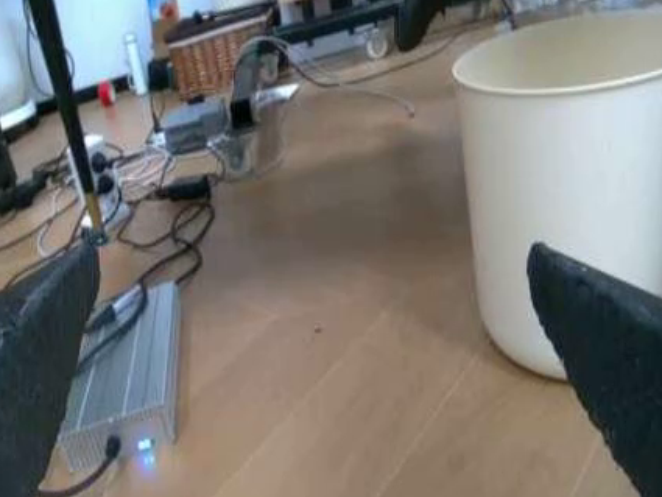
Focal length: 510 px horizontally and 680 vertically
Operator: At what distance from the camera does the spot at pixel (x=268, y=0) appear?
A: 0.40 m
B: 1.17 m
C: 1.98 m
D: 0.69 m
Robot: C
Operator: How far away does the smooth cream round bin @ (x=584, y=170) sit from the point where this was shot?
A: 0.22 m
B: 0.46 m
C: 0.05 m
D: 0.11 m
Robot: B
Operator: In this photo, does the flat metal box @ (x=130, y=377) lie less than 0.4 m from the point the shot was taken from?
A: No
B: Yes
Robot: A
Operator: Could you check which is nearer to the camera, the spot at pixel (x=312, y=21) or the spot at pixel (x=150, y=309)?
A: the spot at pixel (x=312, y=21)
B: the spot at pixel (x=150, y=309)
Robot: B
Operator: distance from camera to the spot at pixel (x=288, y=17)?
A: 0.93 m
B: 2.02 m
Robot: B
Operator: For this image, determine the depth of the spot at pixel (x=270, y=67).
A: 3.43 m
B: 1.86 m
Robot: B
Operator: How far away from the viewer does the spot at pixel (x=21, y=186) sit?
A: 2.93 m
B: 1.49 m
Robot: B
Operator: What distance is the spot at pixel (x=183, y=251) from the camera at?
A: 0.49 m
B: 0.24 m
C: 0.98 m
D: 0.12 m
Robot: C
